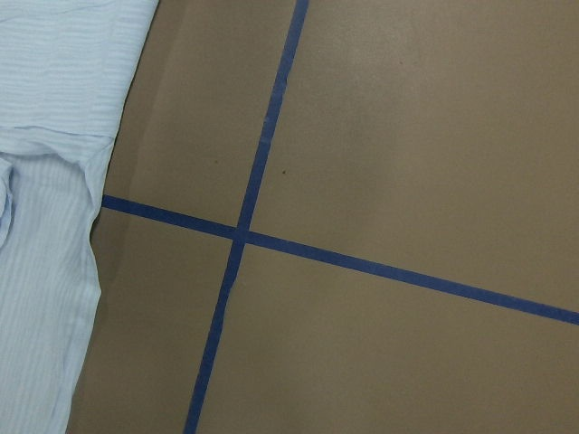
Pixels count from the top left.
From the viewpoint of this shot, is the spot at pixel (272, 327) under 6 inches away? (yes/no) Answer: No.
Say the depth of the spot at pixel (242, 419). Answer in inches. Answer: 13.0 inches.
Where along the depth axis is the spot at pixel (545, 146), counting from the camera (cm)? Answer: 34.5 centimeters.
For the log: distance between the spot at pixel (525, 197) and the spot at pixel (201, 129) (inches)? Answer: 10.6 inches.
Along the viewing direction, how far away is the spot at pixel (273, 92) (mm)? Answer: 335 millimeters.
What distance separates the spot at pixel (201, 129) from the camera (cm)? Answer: 33.1 centimeters.
